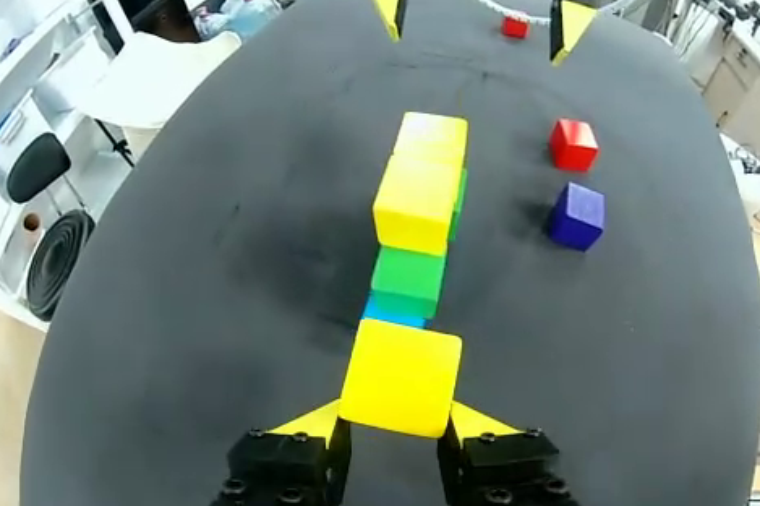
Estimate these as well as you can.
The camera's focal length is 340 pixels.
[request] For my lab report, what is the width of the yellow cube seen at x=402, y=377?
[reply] 3.1 cm
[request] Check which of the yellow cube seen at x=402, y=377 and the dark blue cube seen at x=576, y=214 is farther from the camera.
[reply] the dark blue cube
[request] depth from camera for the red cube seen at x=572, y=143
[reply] 22.6 cm
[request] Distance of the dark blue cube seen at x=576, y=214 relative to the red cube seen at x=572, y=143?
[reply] 7.2 cm
